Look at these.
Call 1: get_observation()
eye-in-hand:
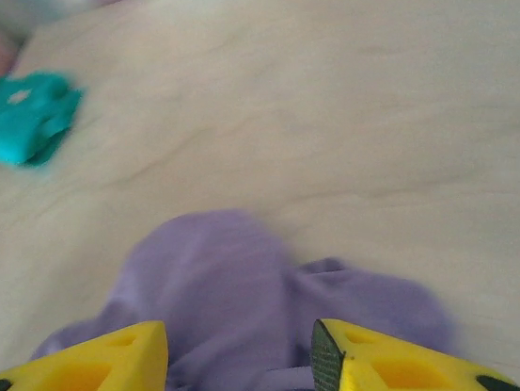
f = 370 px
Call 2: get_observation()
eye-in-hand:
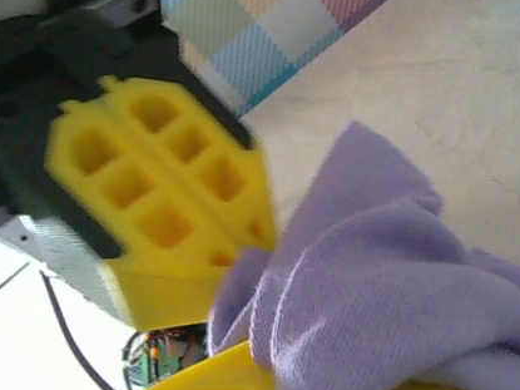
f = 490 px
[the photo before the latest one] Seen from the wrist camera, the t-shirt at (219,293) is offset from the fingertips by 0.5 inches left.
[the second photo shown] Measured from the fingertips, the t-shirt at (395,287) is 1.3 inches away.
